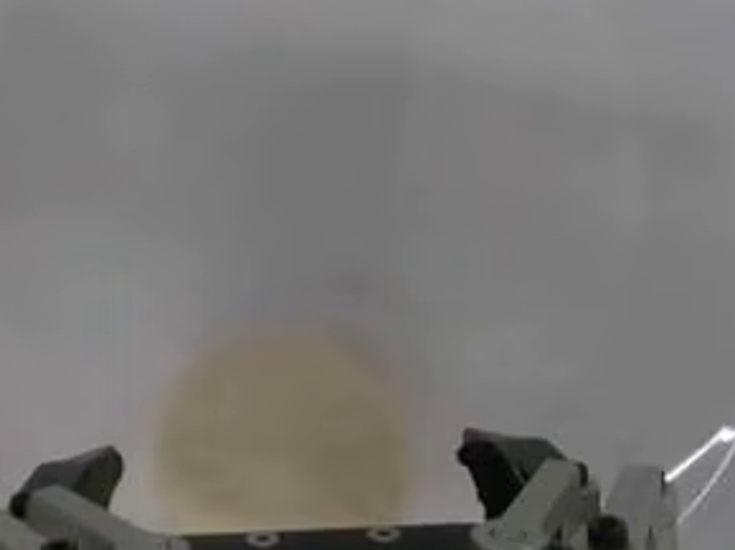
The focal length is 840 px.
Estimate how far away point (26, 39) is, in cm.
26.6
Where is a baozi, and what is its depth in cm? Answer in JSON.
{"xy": [282, 416], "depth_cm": 27.3}
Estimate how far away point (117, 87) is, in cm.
27.2
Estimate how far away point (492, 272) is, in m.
0.28
